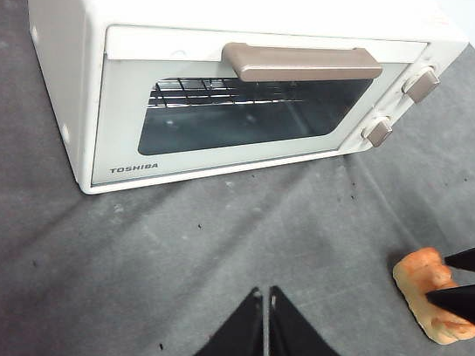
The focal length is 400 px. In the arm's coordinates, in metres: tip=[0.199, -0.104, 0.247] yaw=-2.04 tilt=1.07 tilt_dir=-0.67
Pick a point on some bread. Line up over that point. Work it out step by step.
Bread: pixel (420, 273)
Spot straight below the gripper: below the picture
Error right in the picture ~ 0.250 m
Error up in the picture ~ 0.153 m
Picture right, in the arm's axes = (cos(yaw), sin(yaw)) = (cos(-2.04), sin(-2.04)) = (-0.452, -0.892)
Picture up, in the arm's axes = (-sin(yaw), cos(yaw)) = (0.892, -0.452)
Move = error right * picture right + error up * picture up = 0.250 * (-0.452, -0.892) + 0.153 * (0.892, -0.452) = (0.023, -0.292) m
Goal = tip + move = (0.199, -0.104) + (0.023, -0.292) = (0.222, -0.396) m
Length of the move = sqrt(0.023**2 + (-0.292)**2) = 0.293 m
Lined up already (within 0.02 m)? 0.293 >= 0.02, so no
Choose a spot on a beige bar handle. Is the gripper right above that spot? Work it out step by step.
Beige bar handle: pixel (253, 63)
Spot straight below the gripper: below the picture
Error right in the picture ~ 0.000 m
Error up in the picture ~ 0.168 m
Picture right, in the arm's axes = (cos(yaw), sin(yaw)) = (cos(-2.04), sin(-2.04)) = (-0.452, -0.892)
Picture up, in the arm's axes = (-sin(yaw), cos(yaw)) = (0.892, -0.452)
Move = error right * picture right + error up * picture up = 0.000 * (-0.452, -0.892) + 0.168 * (0.892, -0.452) = (0.150, -0.076) m
Goal = tip + move = (0.199, -0.104) + (0.150, -0.076) = (0.349, -0.180) m
Length of the move = sqrt(0.150**2 + (-0.076)**2) = 0.168 m
Lined up (within 0.02 m)? 0.168 >= 0.02, so no
